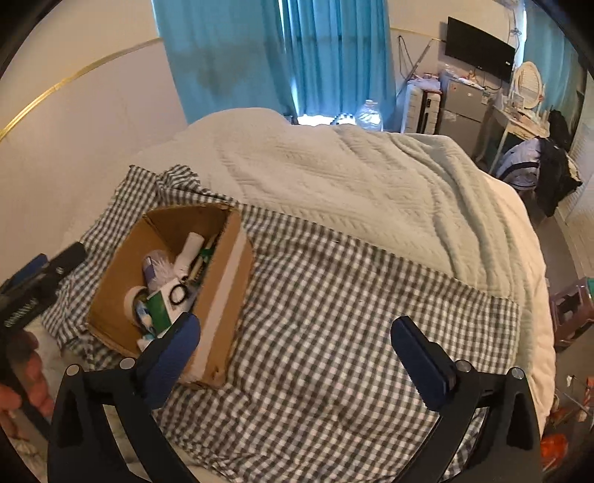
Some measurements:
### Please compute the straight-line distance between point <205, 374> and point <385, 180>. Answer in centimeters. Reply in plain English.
Point <205, 374> and point <385, 180> sit about 57.0 cm from each other.

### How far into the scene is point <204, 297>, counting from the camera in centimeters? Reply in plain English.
Relative to the camera, point <204, 297> sits at a depth of 24.2 cm.

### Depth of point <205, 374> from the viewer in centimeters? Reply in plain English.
The scene depth at point <205, 374> is 23.2 cm.

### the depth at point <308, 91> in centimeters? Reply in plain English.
Measured from the camera, point <308, 91> is 191.7 cm away.

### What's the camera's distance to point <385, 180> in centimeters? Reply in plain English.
The distance between the lens and point <385, 180> is 55.0 cm.

